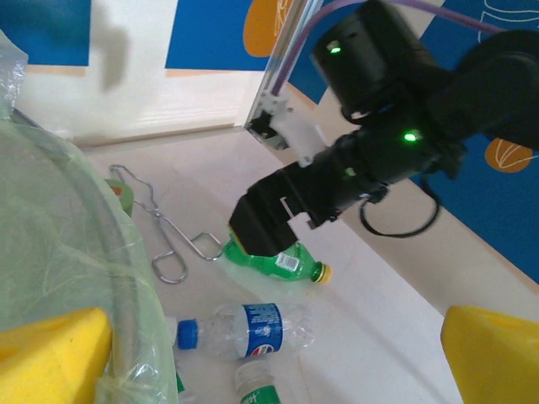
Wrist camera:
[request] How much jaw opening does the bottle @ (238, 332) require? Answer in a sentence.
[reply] A gripper closing on the bottle @ (238, 332) needs an opening of about 56 millimetres.
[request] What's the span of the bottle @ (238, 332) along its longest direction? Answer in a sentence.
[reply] Measured end to end, the bottle @ (238, 332) is approximately 155 millimetres.
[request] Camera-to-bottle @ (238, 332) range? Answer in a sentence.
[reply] Along the camera's viewing axis, the bottle @ (238, 332) is 359 millimetres out.
